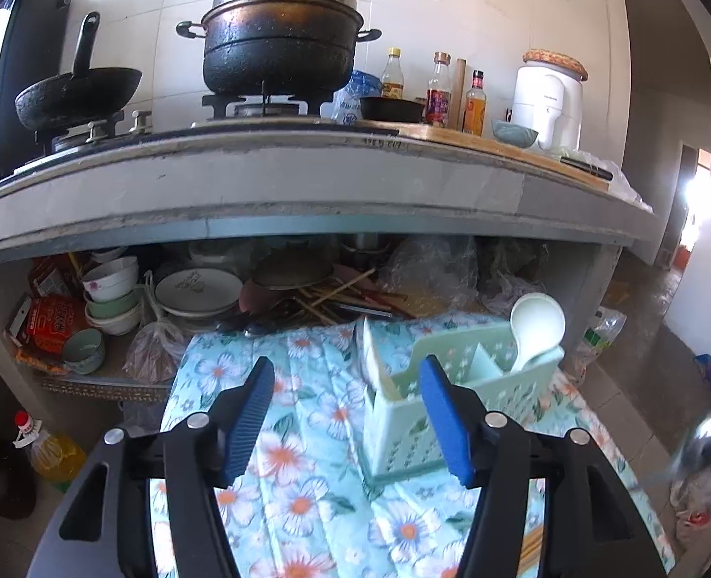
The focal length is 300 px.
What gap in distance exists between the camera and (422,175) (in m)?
0.29

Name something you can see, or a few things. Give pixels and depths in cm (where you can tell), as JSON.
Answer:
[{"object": "wok", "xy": [75, 91]}, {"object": "black pot", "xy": [276, 43], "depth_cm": 31.2}, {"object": "mint green utensil caddy", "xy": [398, 441], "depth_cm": 22.0}, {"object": "concrete counter", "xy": [298, 176], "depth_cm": 26.4}, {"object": "oil bottle", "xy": [49, 456]}, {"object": "floral tablecloth", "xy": [298, 461], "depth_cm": 26.8}]

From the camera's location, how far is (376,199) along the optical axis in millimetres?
294

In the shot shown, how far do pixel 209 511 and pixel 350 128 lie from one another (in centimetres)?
35.2

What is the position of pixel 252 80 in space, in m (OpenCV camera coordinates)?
(-0.149, -0.304, 0.348)

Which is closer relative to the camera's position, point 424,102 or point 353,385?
point 353,385

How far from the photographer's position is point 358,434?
30.6cm

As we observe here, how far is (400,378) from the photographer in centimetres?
27.5

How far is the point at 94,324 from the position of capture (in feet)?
1.58

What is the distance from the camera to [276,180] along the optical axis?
26.1 centimetres

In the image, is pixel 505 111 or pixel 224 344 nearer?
pixel 224 344

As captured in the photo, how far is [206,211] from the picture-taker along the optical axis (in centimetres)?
25.8

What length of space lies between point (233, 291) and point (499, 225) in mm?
528

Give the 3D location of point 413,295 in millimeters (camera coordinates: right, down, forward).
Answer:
(118, 14, 605)

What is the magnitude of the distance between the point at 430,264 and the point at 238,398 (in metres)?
0.57

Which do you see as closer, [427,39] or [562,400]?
[562,400]

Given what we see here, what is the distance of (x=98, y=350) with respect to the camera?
44.2 cm

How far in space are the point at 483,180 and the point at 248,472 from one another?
15.76 inches
